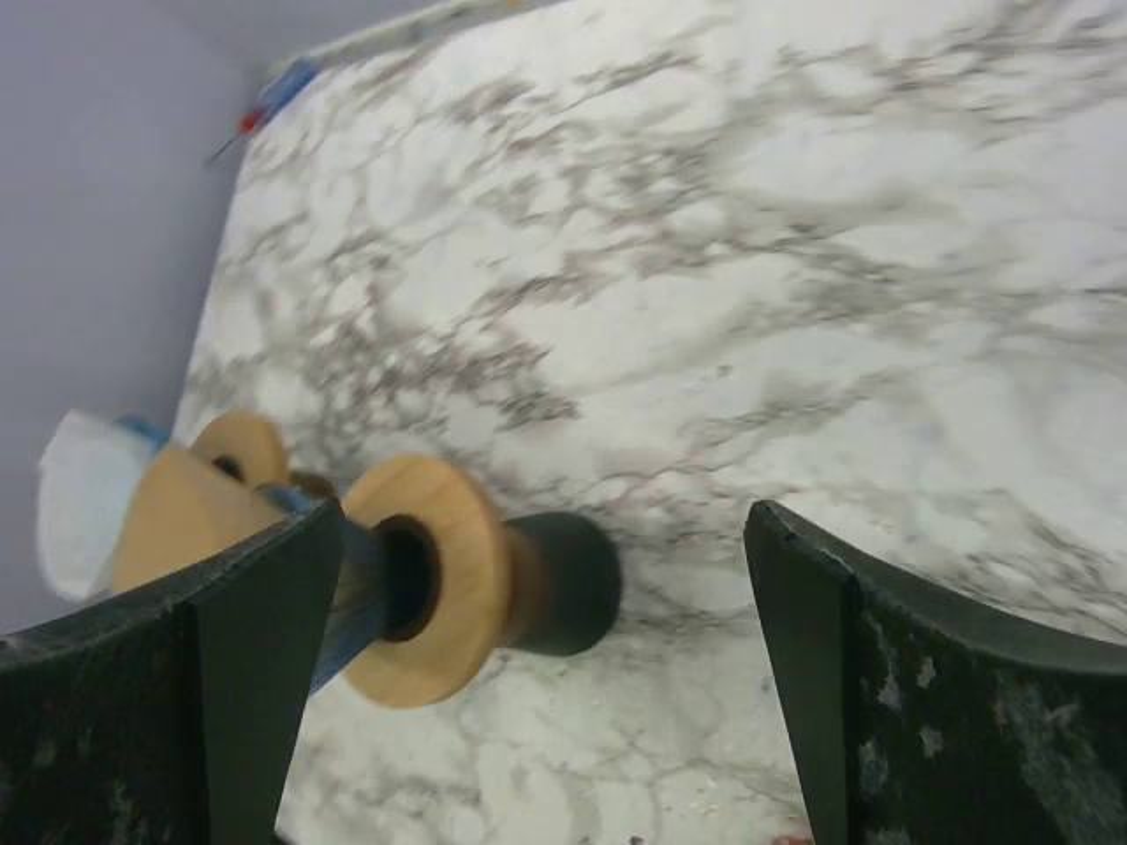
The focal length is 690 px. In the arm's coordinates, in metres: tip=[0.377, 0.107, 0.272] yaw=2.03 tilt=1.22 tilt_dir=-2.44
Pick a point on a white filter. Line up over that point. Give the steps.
White filter: pixel (95, 462)
Going straight down, the gripper lands at: (839, 573)
Offset right in the image ≈ -0.333 m
Offset up in the image ≈ 0.066 m
Image right, in the arm's axes = (cos(yaw), sin(yaw)) = (cos(2.03), sin(2.03)) = (-0.443, 0.896)
Image up, in the arm's axes = (-sin(yaw), cos(yaw)) = (-0.896, -0.443)
Move = offset right × image right + offset up × image up = -0.333 × (-0.443, 0.896) + 0.066 × (-0.896, -0.443) = (0.088, -0.328) m
New position = tip + move = (0.377, 0.107) + (0.088, -0.328) = (0.465, -0.221) m
Length of the move = √(0.088² + (-0.328)²) = 0.340 m
Lined up already (within 0.02 m)? 0.340 ≥ 0.02, so no
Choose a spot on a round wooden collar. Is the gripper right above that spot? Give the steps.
Round wooden collar: pixel (412, 673)
Going straight down, the gripper lands at: (839, 573)
Offset right in the image ≈ -0.161 m
Offset up in the image ≈ -0.044 m
Image right, in the arm's axes = (cos(yaw), sin(yaw)) = (cos(2.03), sin(2.03)) = (-0.443, 0.896)
Image up, in the arm's axes = (-sin(yaw), cos(yaw)) = (-0.896, -0.443)
Move = offset right × image right + offset up × image up = -0.161 × (-0.443, 0.896) + (-0.044) × (-0.896, -0.443) = (0.111, -0.125) m
New position = tip + move = (0.377, 0.107) + (0.111, -0.125) = (0.488, -0.018) m
Length of the move = √(0.111² + (-0.125)²) = 0.167 m
Lined up (within 0.02 m)? 0.167 ≥ 0.02, so no
